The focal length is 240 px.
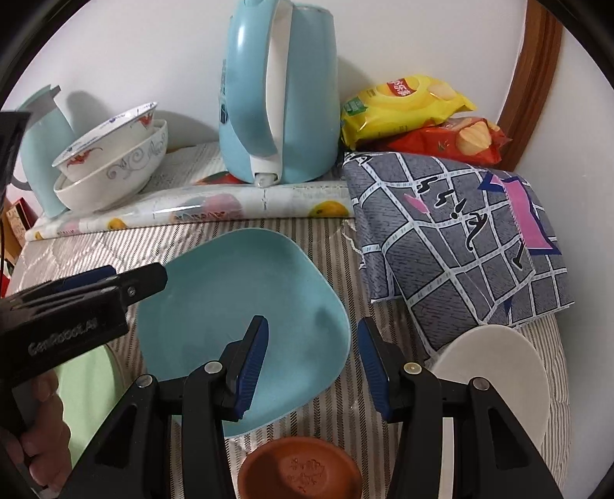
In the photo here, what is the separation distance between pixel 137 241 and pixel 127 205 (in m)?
0.055

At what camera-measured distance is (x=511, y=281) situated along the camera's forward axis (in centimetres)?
16.7

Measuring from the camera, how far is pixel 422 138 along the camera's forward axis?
0.242 m

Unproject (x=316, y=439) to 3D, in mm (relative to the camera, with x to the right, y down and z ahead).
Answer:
(4, 106, 103)

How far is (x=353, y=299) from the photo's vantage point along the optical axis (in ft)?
0.624

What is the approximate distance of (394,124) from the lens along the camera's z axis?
247 mm

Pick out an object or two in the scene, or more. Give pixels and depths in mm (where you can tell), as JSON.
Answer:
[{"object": "light blue squarish plate", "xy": [238, 303], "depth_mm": 177}, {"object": "pale blue jug", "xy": [40, 144]}, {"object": "grey patterned folded cloth", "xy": [456, 245], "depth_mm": 175}, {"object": "light blue kettle", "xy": [277, 89], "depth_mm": 176}, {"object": "fruit-print mat", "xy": [215, 206], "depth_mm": 218}, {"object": "small terracotta dish", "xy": [300, 470]}]

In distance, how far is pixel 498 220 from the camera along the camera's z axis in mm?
184

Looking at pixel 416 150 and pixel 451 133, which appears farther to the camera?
pixel 416 150

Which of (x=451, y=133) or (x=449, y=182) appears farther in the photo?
(x=451, y=133)

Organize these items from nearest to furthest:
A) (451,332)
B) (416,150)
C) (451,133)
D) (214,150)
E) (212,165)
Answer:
(451,332), (451,133), (416,150), (212,165), (214,150)

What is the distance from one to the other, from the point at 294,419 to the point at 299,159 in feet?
0.761

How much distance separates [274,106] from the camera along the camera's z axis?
186 millimetres

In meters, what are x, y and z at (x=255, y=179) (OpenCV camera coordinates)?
(-0.052, -0.070, 0.231)

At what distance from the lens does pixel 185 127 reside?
329 mm

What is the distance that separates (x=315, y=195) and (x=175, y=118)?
0.300 m

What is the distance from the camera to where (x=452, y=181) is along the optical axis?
0.617ft

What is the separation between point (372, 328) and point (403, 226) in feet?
0.285
